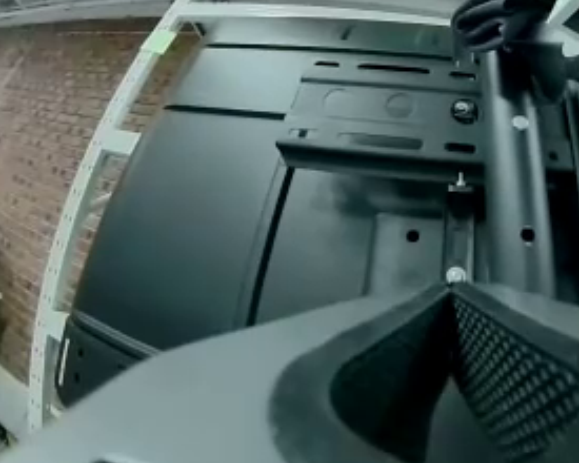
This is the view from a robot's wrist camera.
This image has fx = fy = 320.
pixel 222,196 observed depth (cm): 42.8
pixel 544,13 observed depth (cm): 14.2
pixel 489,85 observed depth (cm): 21.6
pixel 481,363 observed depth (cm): 8.7
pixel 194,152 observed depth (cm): 46.8
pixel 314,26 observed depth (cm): 49.9
